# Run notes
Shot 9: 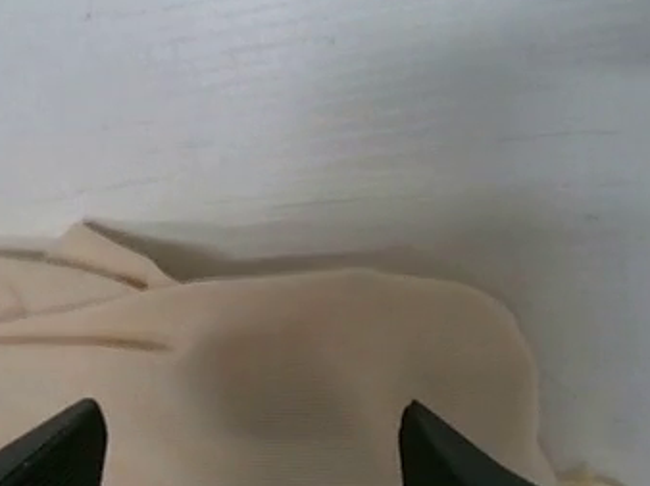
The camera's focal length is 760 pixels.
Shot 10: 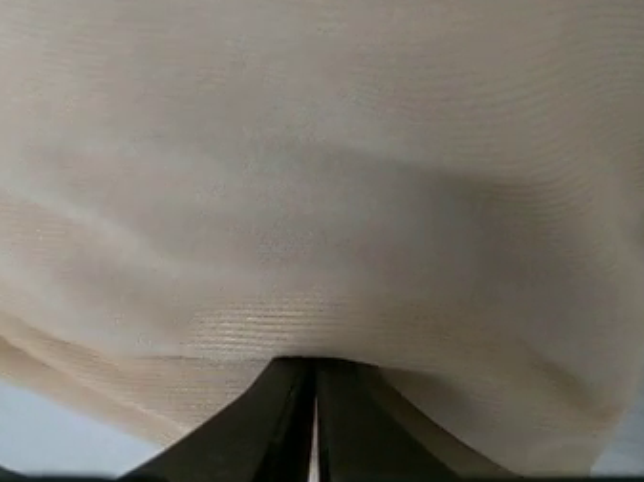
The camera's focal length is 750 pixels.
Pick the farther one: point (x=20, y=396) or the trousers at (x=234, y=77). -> Point (x=20, y=396) is the more distant one.
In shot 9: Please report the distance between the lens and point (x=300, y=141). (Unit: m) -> Close to 0.212m.
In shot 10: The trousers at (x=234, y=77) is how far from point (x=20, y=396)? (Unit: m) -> Around 0.208m, point to point.
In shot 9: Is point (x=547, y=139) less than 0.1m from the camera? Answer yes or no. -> No.
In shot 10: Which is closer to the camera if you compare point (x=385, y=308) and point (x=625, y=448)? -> Point (x=385, y=308) is closer to the camera.
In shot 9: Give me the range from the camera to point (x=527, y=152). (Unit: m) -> 0.205m, roughly.
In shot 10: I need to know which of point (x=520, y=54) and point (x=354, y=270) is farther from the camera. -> I think point (x=354, y=270).
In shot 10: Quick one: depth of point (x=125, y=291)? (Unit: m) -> Approximately 0.153m.
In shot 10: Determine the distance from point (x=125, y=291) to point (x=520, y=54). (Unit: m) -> Roughly 0.094m in a straight line.
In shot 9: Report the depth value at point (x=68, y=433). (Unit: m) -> It's roughly 0.120m from the lens.
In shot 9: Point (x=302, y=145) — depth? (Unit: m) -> Estimated at 0.213m.
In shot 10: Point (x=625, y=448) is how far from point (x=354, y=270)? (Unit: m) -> It comes to 0.071m.
